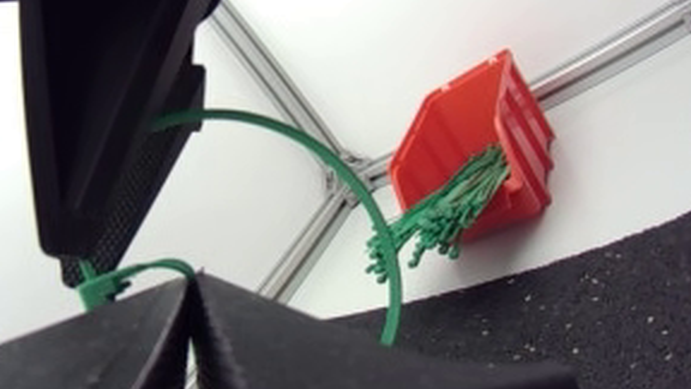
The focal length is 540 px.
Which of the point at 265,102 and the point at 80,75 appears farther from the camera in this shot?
the point at 265,102

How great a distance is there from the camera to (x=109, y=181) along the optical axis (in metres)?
0.105

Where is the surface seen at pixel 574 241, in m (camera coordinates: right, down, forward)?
(0.222, 0.047, 0.488)

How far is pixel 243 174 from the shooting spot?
87.4 centimetres

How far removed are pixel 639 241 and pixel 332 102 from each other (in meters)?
0.648

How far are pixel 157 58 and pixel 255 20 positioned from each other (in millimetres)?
854

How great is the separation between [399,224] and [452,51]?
14.90 inches

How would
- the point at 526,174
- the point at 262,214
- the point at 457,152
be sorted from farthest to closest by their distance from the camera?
the point at 262,214 > the point at 457,152 > the point at 526,174

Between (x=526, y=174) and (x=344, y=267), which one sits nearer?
(x=526, y=174)

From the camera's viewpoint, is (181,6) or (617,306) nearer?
(181,6)

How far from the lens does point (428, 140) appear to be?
0.685 m

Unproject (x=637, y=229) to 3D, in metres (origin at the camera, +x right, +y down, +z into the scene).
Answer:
(0.264, 0.036, 0.436)

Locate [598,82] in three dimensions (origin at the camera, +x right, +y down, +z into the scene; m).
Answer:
(0.367, -0.142, 0.703)

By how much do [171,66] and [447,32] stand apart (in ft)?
2.422

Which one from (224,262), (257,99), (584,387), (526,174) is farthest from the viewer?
(257,99)

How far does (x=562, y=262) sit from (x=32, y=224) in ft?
1.945

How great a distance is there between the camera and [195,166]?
810 millimetres

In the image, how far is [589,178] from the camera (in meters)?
0.552

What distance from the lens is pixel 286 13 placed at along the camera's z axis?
88.3 cm

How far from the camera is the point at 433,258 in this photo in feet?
2.111

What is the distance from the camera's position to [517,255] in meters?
0.537

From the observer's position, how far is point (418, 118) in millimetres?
701

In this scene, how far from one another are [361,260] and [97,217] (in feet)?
2.203
